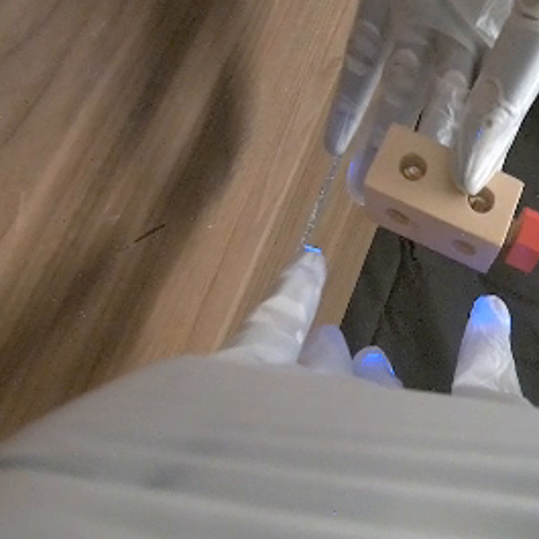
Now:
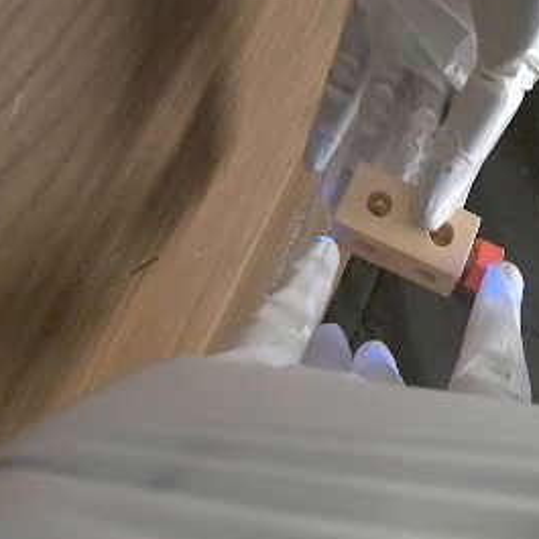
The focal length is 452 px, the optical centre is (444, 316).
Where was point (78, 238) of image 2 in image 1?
[68, 191]
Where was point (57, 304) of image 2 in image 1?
[48, 269]
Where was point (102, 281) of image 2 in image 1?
[101, 247]
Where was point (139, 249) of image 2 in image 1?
[143, 212]
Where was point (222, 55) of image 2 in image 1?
out of view
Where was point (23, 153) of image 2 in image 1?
out of view
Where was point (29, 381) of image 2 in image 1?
[19, 362]
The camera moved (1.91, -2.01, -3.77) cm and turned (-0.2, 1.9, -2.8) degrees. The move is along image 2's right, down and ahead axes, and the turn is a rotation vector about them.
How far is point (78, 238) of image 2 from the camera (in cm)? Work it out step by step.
Same point in image 1: (68, 191)
Lens distortion: small, but non-square pixels can throw off triangulation
Depth by eye ~ 21.0 cm
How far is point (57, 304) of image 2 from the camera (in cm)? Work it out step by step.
Same point in image 1: (48, 269)
Lens distortion: small
Corrected for the turn = (48, 269) rotated by (0.2, -1.9, 2.8) degrees = (23, 246)
Parallax in y = 246 - 304 = -58 px
Pixels from centre = 246 - 316 = -70 px
Depth = (focal length * move down - pixels from centre * move ahead) / parallax = (452 * (-2.01) - (-70) * (-3.77)) / (-58) = (-908.52 - 263.9) / (-58) = -1172.42 / (-58) = 20.2 cm
